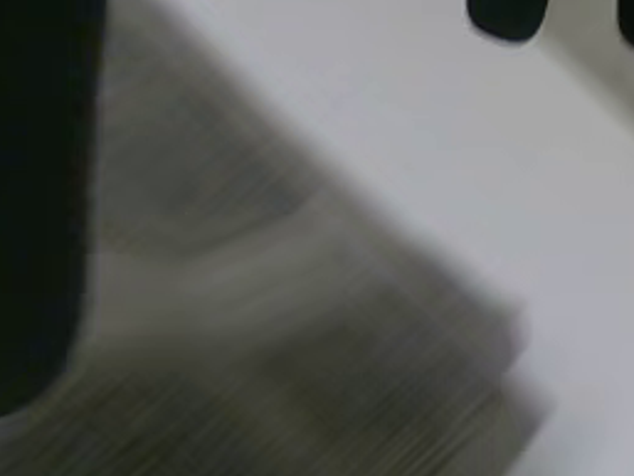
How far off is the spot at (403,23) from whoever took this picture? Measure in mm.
521
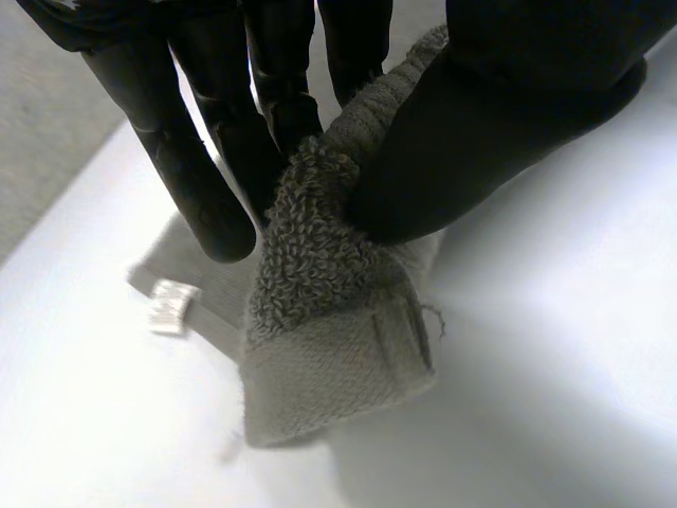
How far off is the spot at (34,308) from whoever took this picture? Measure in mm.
471
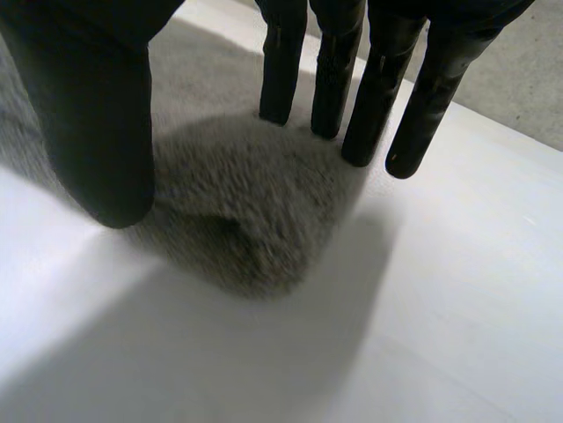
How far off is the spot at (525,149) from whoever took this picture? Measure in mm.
464
